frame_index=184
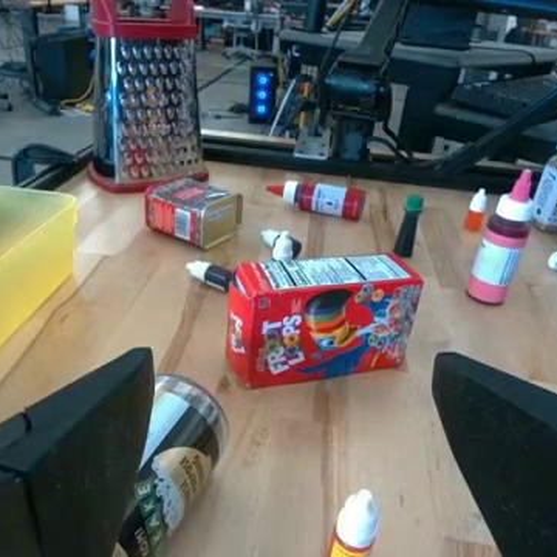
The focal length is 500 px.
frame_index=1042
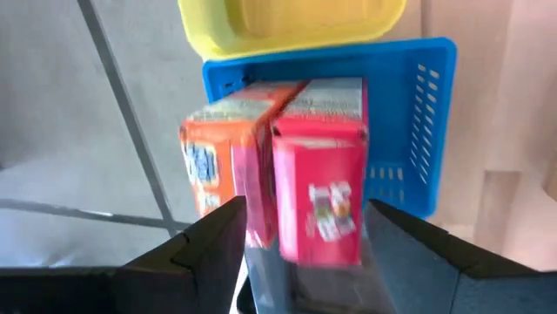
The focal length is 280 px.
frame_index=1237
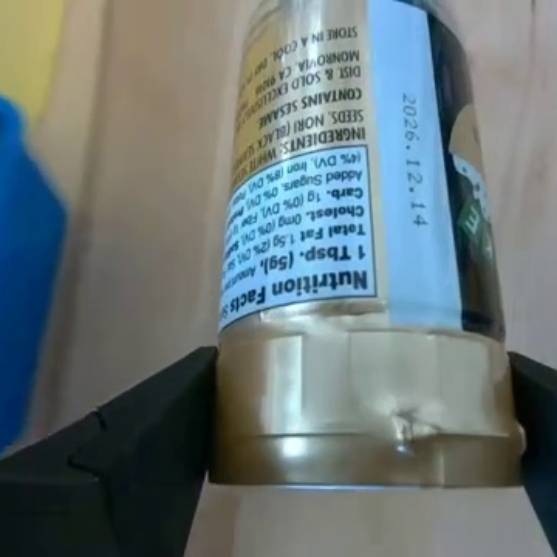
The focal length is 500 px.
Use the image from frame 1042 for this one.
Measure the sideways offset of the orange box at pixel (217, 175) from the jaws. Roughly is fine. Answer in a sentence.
Measured left/right from the fingertips, the orange box at pixel (217, 175) sits 4 cm to the left.
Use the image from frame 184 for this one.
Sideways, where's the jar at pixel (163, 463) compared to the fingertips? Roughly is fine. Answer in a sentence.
The horizontal offset in the image from the tool tip to the jar at pixel (163, 463) is 5 cm to the left.
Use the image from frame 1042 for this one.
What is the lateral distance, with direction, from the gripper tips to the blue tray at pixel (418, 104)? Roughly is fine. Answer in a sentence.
Measured sideways from the fingers, the position of the blue tray at pixel (418, 104) is 9 cm to the right.
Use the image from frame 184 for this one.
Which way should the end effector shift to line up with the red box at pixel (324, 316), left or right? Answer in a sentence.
The red box at pixel (324, 316) is positioned to the gripper's right.
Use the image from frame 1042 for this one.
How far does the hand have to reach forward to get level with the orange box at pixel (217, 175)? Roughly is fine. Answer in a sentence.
The remaining forward travel before the fingers are even with the orange box at pixel (217, 175) is 3 cm.
